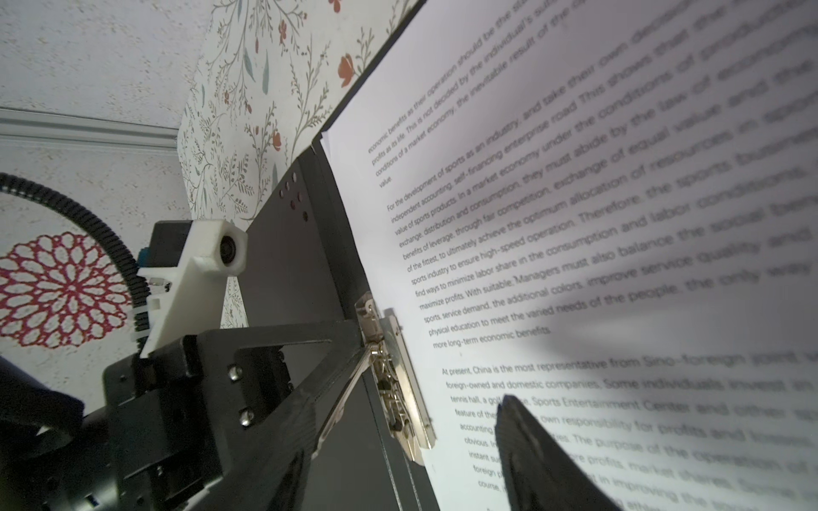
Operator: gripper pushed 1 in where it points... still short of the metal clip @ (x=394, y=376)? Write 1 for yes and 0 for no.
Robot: 1
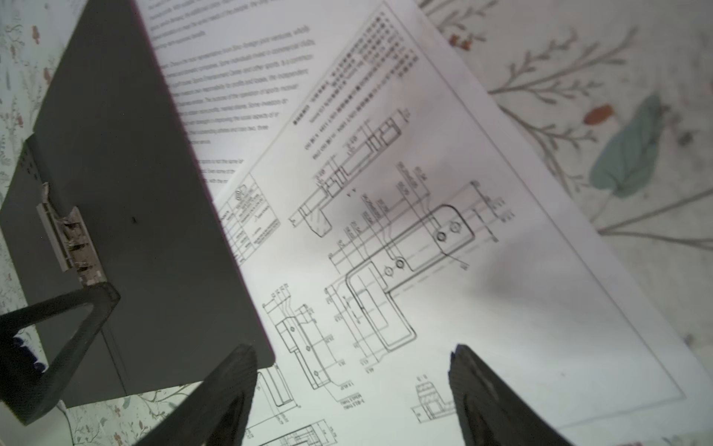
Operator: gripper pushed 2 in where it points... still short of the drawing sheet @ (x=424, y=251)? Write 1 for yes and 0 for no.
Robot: 0
